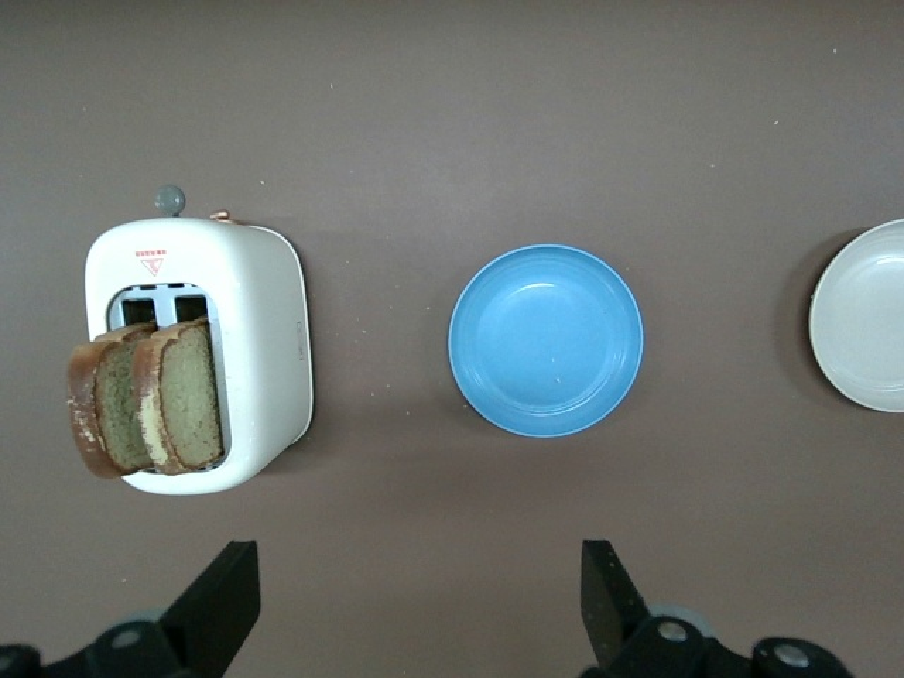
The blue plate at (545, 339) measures 7.8 inches across.
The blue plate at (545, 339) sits 22.6 inches from the camera.
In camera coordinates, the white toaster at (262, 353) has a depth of 17.7 inches.
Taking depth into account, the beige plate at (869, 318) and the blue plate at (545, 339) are 13.1 inches apart.
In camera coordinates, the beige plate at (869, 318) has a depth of 22.0 inches.
